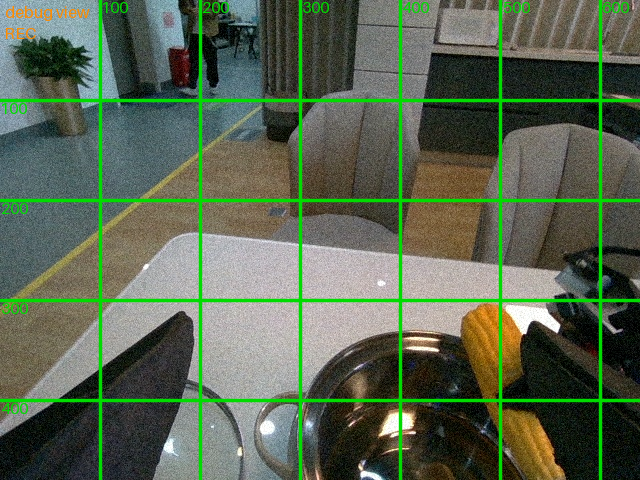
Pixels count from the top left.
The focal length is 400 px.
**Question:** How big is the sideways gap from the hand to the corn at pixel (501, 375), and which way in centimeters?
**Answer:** right by 12.7

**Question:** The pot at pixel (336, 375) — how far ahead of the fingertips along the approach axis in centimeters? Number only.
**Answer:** 17.7

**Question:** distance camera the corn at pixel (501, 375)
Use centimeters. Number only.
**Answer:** 29.5

